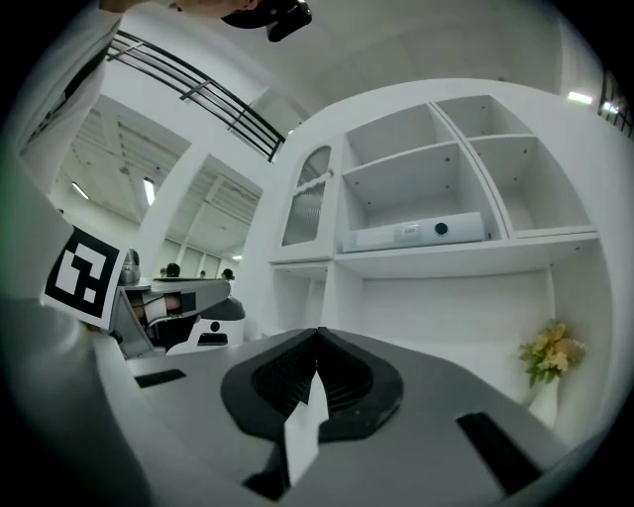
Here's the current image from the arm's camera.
### quick q: the spot at 368,172 under 30 cm from the cam?
No

### i need the depth for the spot at 268,240
I need it in centimetres.
116.2

### Tell me the distance from the camera to the spot at 244,210. I need it in centimetres.
259.6

### Need to know the nearer one: the spot at 199,220 or the spot at 423,252.
spot at 423,252

### What's the range from the camera to the spot at 267,190 in centimetres?
162.1

### Please report the distance between the lens and the spot at 289,306. I need it in centimetres.
60.4

